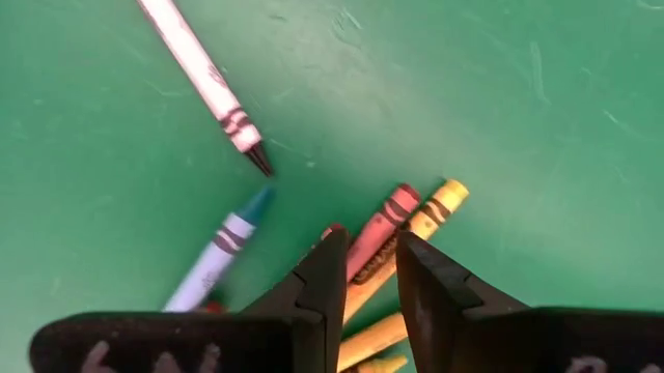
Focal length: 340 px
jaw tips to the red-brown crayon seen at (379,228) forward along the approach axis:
1.2 cm
